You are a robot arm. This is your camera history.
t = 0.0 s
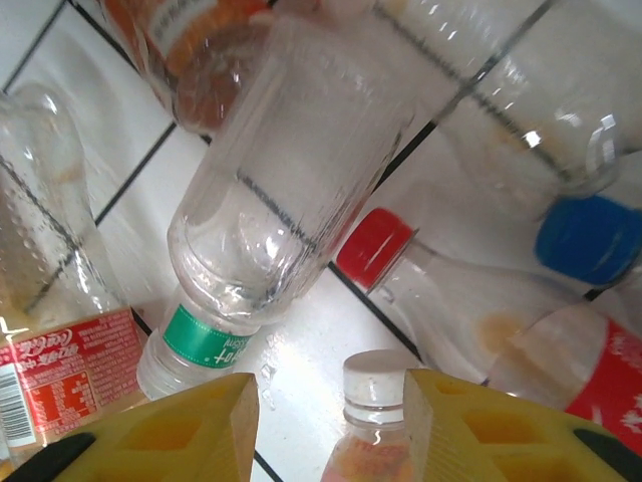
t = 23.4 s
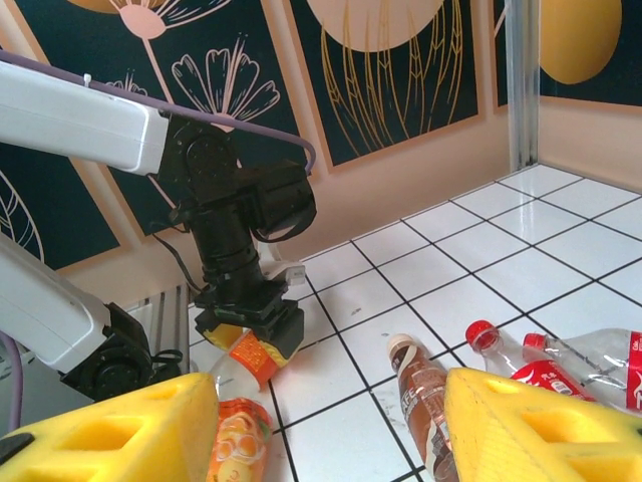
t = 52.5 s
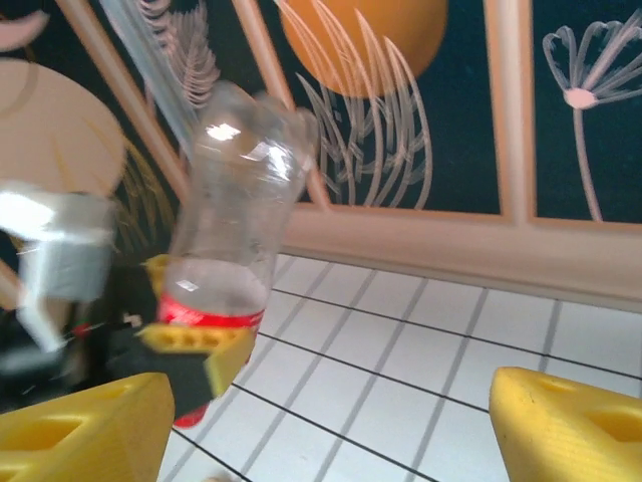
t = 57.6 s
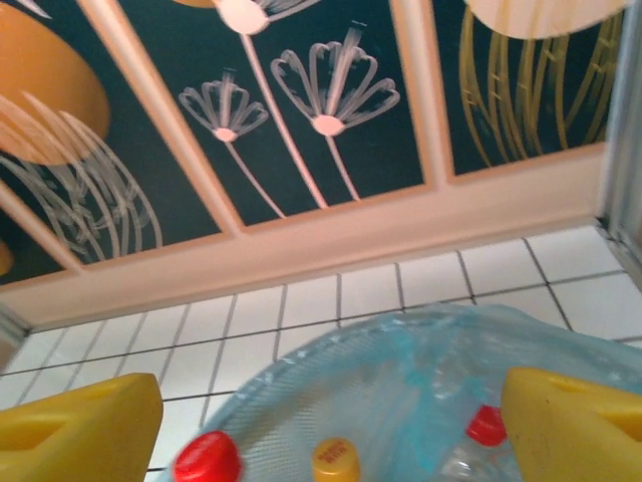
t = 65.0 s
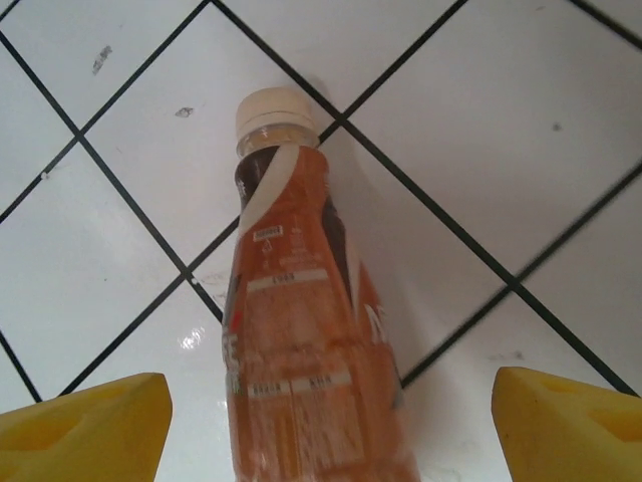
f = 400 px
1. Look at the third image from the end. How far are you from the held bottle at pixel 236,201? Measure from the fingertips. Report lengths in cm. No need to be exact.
About 14cm from the held bottle at pixel 236,201.
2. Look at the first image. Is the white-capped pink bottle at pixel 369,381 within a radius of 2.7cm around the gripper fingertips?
Nope.
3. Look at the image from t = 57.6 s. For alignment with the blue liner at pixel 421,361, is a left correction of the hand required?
Nope.
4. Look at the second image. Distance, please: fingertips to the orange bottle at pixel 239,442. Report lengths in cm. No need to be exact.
I'd put it at 30cm.
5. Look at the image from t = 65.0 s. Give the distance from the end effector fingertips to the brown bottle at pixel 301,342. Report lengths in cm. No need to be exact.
The brown bottle at pixel 301,342 is 2cm away.
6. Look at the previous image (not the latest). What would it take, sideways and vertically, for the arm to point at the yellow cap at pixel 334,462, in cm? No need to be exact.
Move 1cm to the right and 16cm down to align with the yellow cap at pixel 334,462.
